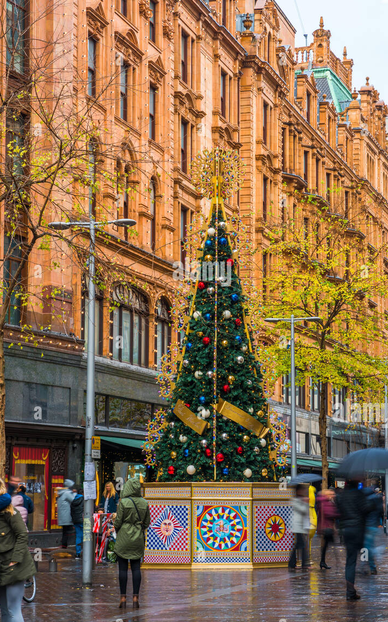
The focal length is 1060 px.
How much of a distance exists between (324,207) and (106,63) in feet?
50.0

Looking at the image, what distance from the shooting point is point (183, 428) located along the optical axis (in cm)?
2384

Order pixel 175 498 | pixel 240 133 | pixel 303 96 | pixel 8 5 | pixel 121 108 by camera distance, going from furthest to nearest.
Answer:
1. pixel 303 96
2. pixel 240 133
3. pixel 121 108
4. pixel 8 5
5. pixel 175 498

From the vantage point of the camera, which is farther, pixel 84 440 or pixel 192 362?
pixel 84 440

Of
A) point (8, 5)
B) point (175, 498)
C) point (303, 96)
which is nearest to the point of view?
point (175, 498)

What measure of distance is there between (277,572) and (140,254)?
1709 centimetres

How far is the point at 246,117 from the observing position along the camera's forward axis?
2024 inches

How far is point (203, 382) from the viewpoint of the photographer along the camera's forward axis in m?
23.8

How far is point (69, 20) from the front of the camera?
32.8 meters

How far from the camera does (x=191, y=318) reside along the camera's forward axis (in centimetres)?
2435

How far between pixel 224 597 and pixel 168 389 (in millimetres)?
8895

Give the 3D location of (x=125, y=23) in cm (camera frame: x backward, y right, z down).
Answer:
(-3780, -243, -1026)

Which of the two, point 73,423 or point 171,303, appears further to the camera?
point 171,303

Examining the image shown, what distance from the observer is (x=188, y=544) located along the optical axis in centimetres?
2294

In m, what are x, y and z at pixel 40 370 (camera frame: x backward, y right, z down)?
(-30.32, -4.37, 1.70)

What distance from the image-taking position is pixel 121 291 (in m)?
37.0

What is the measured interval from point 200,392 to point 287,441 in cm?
310

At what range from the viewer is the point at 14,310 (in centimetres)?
2931

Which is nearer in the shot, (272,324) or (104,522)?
(104,522)

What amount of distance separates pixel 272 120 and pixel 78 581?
37944mm

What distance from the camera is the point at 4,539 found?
10.6 m

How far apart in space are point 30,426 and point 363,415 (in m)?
41.4

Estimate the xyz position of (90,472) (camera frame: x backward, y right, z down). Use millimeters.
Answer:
(-20777, -2016, 3146)
